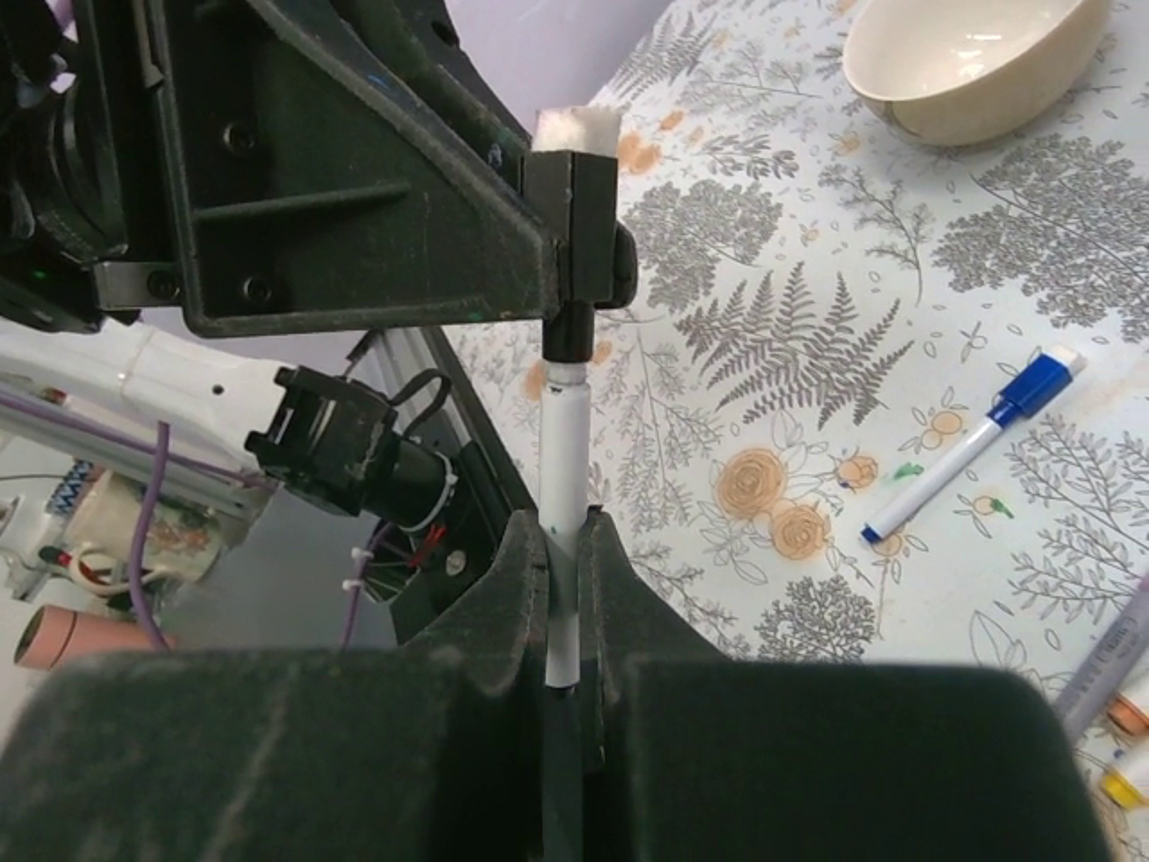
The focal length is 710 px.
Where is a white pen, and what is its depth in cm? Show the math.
Location: (1051, 372)
Edge pixels: (866, 540), (1072, 353)
Apparent size = sqrt((1072 - 866)**2 + (540 - 353)**2) = 278 px
Physical size ~ 11.4 cm
Depth = focal length * physical size / apparent size = 710 * 11.4 / 278 = 29.1 cm
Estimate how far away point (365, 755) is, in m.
0.032
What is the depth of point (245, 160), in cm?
14.0
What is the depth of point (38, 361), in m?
0.401
